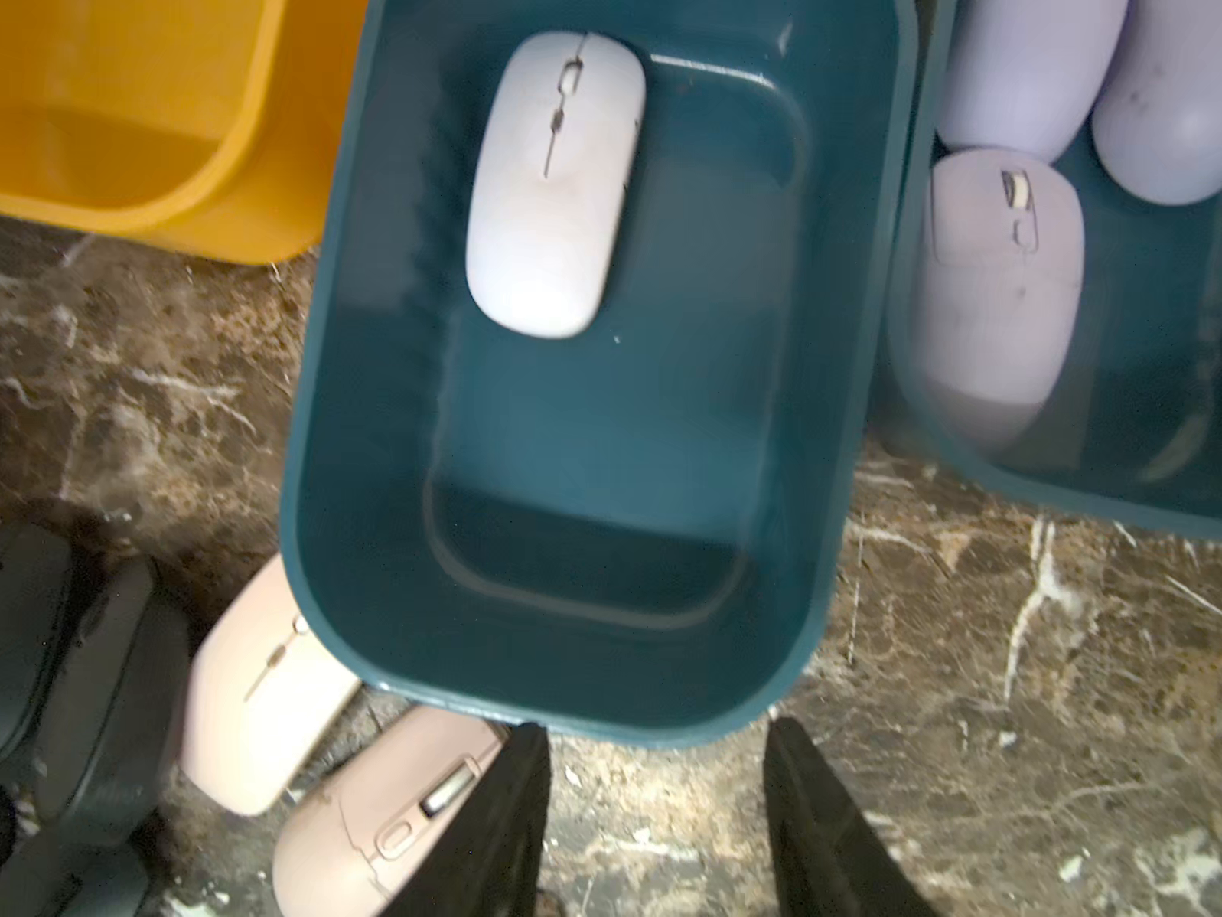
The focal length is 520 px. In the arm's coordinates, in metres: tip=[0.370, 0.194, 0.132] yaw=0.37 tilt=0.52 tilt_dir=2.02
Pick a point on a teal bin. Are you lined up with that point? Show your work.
Teal bin: at (564, 517)
Going straight down, the gripper lands at: (670, 604)
Offset right in the picture ≈ -0.044 m
Offset up in the picture ≈ 0.032 m
Picture right, in the arm's axes = (cos(yaw), sin(yaw)) = (cos(0.37), sin(0.37)) = (0.932, 0.362)
Picture up, in the arm's axes = (-sin(yaw), cos(yaw)) = (-0.362, 0.932)
Move = offset right * picture right + offset up * picture up = -0.044 * (0.932, 0.362) + 0.032 * (-0.362, 0.932) = (-0.053, 0.014) m
New position = tip + move = (0.370, 0.194) + (-0.053, 0.014) = (0.317, 0.208) m
Distance to move = sqrt((-0.053)^2 + 0.014^2) = 0.055 m
Lined up (within 0.02 m)? 0.055 >= 0.02, so no
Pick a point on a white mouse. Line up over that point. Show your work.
White mouse: at (559, 143)
Going straight down, the gripper lands at: (670, 604)
Offset right in the picture ≈ -0.041 m
Offset up in the picture ≈ 0.162 m
Picture right, in the arm's axes = (cos(yaw), sin(yaw)) = (cos(0.37), sin(0.37)) = (0.932, 0.362)
Picture up, in the arm's axes = (-sin(yaw), cos(yaw)) = (-0.362, 0.932)
Move = offset right * picture right + offset up * picture up = -0.041 * (0.932, 0.362) + 0.162 * (-0.362, 0.932) = (-0.097, 0.136) m
New position = tip + move = (0.370, 0.194) + (-0.097, 0.136) = (0.273, 0.330) m
Distance to move = sqrt((-0.097)^2 + 0.136^2) = 0.167 m
Already lined up (within 0.02 m)? 0.167 >= 0.02, so no
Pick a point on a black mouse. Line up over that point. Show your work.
Black mouse: at (110, 730)
Going straight down, the gripper lands at: (670, 604)
Offset right in the picture ≈ -0.195 m
Offset up in the picture ≈ -0.037 m
Picture right, in the arm's axes = (cos(yaw), sin(yaw)) = (cos(0.37), sin(0.37)) = (0.932, 0.362)
Picture up, in the arm's axes = (-sin(yaw), cos(yaw)) = (-0.362, 0.932)
Move = offset right * picture right + offset up * picture up = -0.195 * (0.932, 0.362) + (-0.037) * (-0.362, 0.932) = (-0.168, -0.105) m
New position = tip + move = (0.370, 0.194) + (-0.168, -0.105) = (0.202, 0.089) m
Distance to move = sqrt((-0.168)^2 + (-0.105)^2) = 0.198 m
Already lined up (within 0.02 m)? 0.198 >= 0.02, so no
